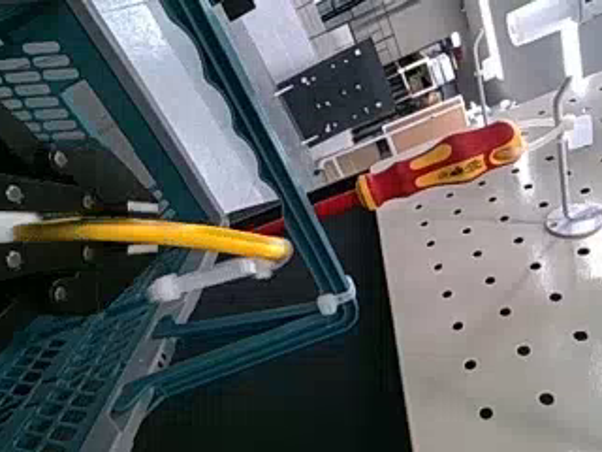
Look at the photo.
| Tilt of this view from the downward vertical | 64° |
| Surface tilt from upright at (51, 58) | 2° |
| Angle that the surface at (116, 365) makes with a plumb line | 86° |
